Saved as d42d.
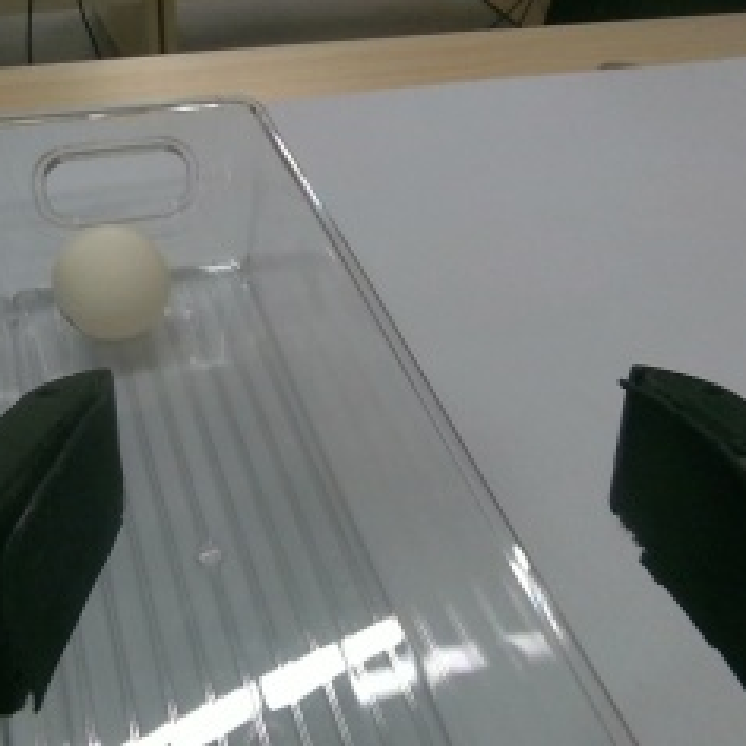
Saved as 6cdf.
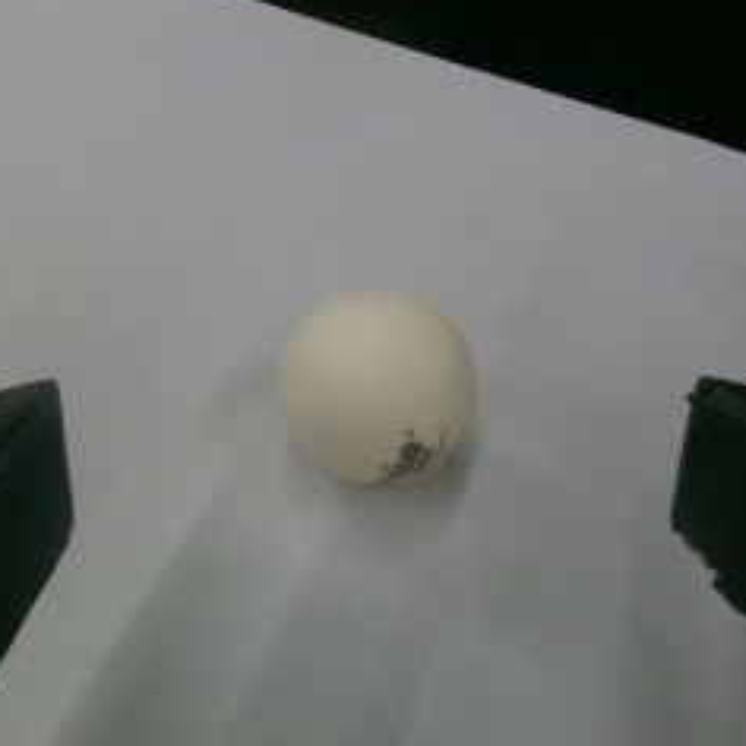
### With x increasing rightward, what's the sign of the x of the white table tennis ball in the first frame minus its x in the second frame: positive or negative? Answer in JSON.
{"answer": "negative"}

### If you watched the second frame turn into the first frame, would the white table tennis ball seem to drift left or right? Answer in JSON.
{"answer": "left"}

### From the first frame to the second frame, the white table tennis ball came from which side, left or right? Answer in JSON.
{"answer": "left"}

